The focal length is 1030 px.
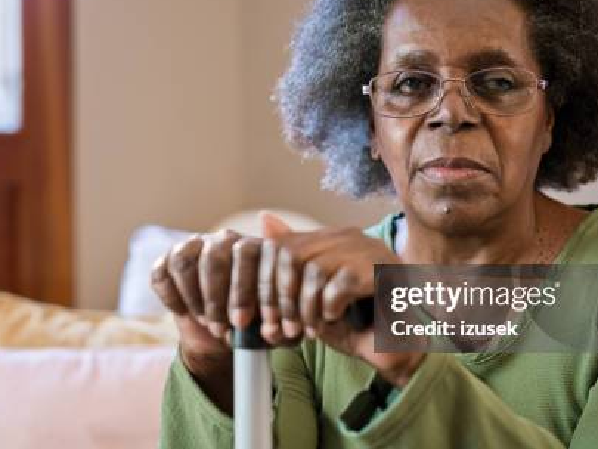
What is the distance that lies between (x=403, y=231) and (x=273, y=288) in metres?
0.60

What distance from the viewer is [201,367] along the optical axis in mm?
899

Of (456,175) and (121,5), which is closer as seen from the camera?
(456,175)

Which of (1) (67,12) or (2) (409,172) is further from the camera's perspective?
(1) (67,12)

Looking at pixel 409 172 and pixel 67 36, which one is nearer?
pixel 409 172

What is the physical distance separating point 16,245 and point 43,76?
364 mm

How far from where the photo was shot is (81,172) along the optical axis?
2253mm

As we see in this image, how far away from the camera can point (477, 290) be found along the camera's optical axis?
1.15 metres

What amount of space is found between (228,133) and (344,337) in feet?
5.97

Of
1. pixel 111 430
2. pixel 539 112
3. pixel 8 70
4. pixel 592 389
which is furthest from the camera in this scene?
pixel 8 70

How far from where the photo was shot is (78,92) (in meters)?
2.23

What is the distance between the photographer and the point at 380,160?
4.47 feet

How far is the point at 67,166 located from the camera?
2229mm

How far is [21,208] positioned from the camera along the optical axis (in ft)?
7.15

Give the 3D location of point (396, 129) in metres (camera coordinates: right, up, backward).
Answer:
(0.11, 0.11, -1.14)

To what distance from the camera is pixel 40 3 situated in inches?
84.3

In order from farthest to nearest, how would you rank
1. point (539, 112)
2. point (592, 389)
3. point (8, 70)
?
point (8, 70) → point (539, 112) → point (592, 389)

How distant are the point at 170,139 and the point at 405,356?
1751 mm

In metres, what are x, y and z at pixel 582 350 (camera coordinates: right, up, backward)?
(0.28, -0.13, -1.04)

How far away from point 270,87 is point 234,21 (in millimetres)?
214

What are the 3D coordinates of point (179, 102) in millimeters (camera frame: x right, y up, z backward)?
(-280, 285, -2408)

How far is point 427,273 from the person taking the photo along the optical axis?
1156mm

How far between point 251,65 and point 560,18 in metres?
1.35
